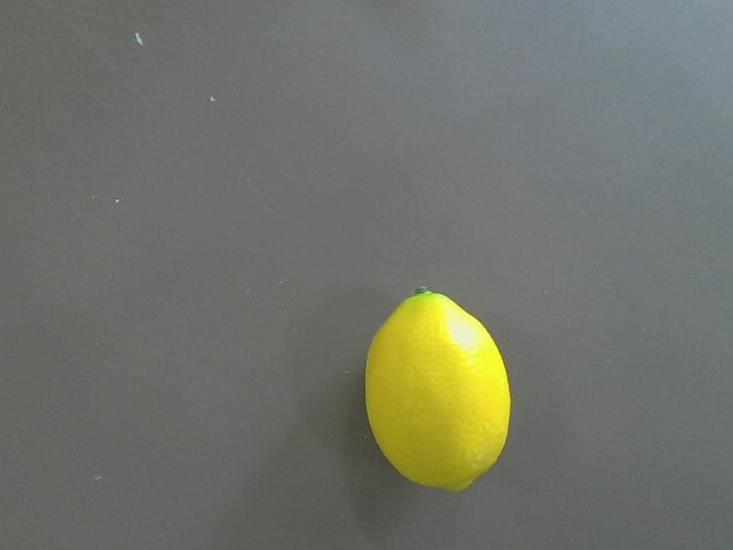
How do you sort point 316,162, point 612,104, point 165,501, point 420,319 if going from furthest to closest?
point 612,104, point 316,162, point 165,501, point 420,319

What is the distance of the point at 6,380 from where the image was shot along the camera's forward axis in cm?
25.9

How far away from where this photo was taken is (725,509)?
0.30 meters

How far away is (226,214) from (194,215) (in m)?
0.02

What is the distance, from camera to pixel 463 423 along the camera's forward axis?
227 mm

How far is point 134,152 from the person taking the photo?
0.922ft

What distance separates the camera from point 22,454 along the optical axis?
0.841ft

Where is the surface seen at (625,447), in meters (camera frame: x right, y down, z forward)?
(0.146, 0.096, 0.300)

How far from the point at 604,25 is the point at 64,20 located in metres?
0.31

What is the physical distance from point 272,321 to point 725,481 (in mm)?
275

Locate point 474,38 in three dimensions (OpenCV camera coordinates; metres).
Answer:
(0.064, -0.143, 0.317)

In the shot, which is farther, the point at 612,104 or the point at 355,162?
the point at 612,104

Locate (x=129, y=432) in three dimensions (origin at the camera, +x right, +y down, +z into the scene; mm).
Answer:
(-118, 77, 264)

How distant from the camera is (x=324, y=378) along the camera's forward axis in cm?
28.1

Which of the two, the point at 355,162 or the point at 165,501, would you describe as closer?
the point at 165,501

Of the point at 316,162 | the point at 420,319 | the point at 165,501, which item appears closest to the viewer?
the point at 420,319

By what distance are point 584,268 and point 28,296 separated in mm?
299

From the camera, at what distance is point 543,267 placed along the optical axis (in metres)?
0.31

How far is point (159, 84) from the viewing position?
0.29m

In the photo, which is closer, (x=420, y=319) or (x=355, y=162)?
(x=420, y=319)

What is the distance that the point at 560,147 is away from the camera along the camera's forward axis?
316 mm

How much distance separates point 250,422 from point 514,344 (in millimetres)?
149

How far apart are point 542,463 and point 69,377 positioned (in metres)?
0.25
